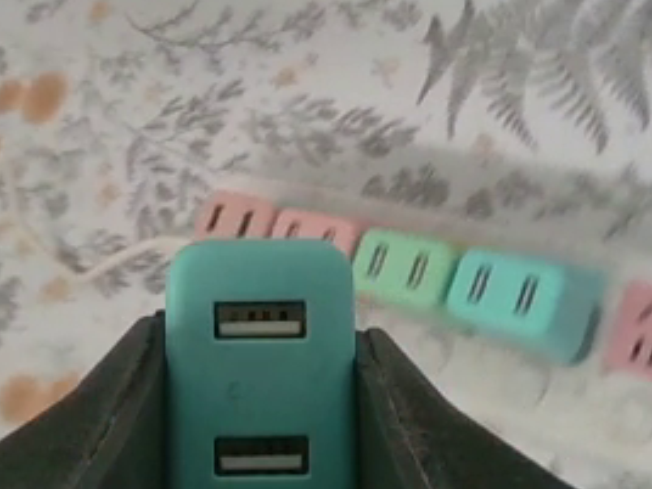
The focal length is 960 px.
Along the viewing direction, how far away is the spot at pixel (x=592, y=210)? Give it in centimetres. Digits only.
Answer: 41.0
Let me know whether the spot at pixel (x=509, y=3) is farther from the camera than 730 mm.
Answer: no
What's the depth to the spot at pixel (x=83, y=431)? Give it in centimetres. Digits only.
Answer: 9.4
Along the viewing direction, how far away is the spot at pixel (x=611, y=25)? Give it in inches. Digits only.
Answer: 17.1
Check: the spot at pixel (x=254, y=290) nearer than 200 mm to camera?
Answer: yes
